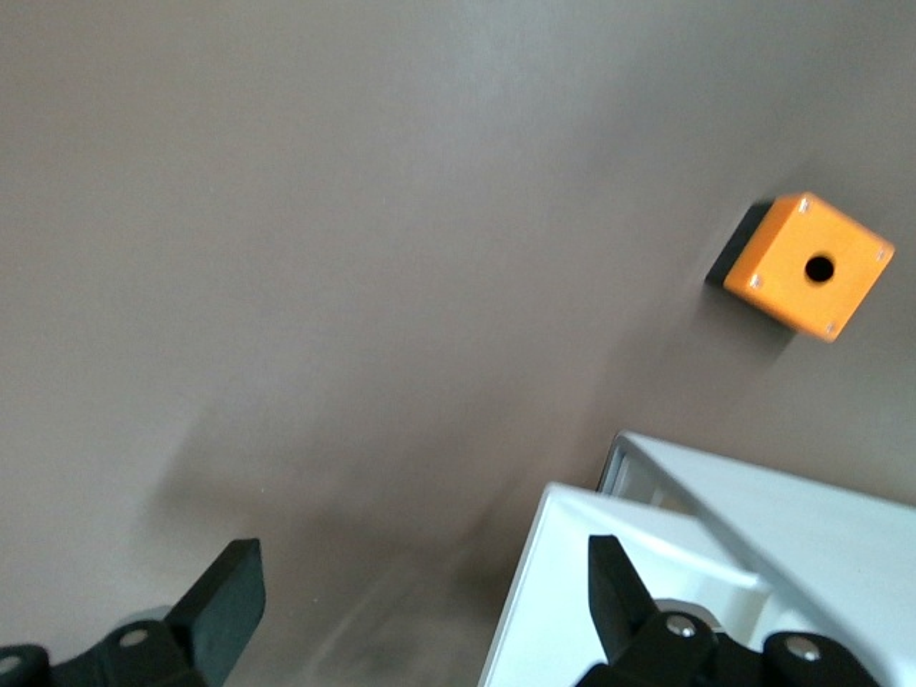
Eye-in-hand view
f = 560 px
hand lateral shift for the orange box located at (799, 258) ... 243mm right.
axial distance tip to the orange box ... 220mm.
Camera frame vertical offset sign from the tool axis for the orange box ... Up.
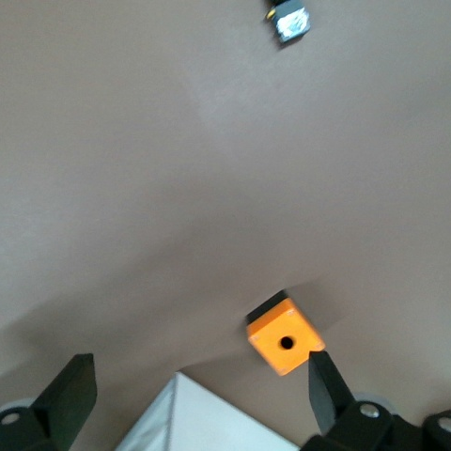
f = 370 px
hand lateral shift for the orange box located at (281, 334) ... 88mm right.
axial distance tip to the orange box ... 312mm.
